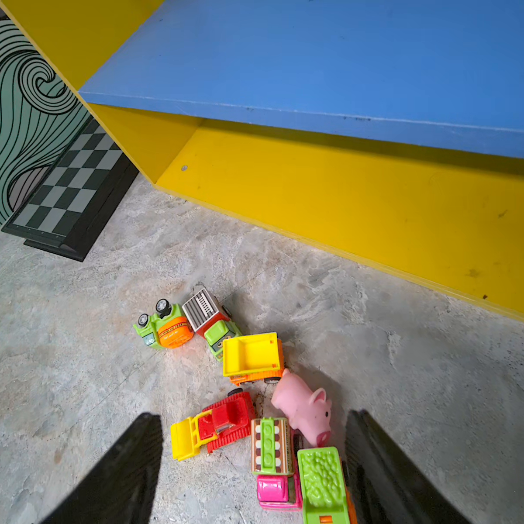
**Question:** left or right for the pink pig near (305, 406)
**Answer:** Right

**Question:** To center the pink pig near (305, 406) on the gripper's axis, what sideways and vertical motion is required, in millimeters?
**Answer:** 37 mm to the right and 78 mm down

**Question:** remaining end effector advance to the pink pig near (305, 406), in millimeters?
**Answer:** 69 mm

